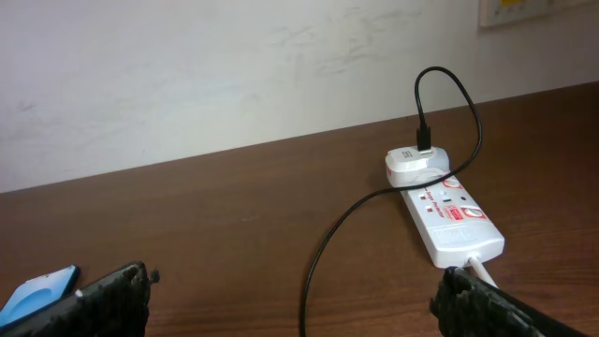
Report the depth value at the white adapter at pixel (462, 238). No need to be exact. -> 28 cm.
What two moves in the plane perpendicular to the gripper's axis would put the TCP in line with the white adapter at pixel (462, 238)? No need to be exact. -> 15 cm right, 11 cm down.
